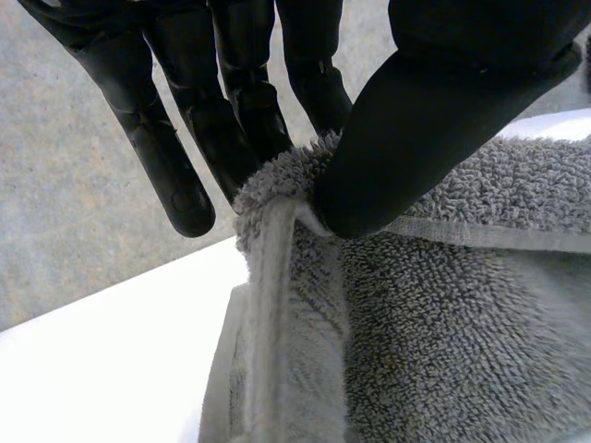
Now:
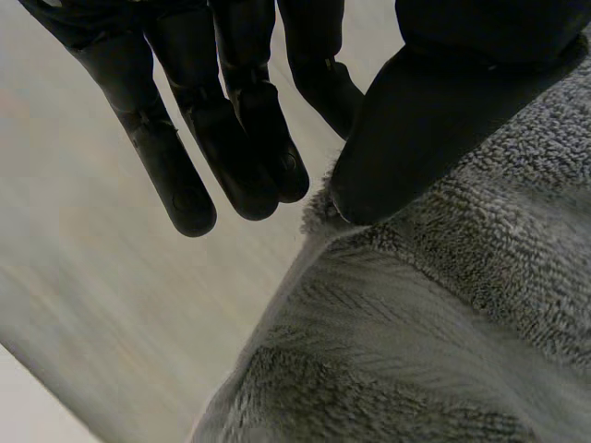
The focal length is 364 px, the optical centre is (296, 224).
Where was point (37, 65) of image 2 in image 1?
out of view
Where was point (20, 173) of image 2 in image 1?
out of view
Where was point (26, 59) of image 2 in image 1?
out of view
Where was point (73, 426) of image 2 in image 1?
out of view
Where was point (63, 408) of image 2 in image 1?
out of view
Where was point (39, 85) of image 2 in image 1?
out of view
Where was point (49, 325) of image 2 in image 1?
out of view
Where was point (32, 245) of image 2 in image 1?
out of view
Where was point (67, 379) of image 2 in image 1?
out of view
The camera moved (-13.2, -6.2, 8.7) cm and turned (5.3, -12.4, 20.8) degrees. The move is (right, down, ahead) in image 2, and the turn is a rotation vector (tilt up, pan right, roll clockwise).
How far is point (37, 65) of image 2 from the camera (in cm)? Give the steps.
In image 1: out of view, so can't triangulate
Depth by eye ≈ 51.3 cm
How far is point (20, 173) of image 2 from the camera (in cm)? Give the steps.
In image 1: out of view, so can't triangulate
Depth by eye ≈ 50.6 cm
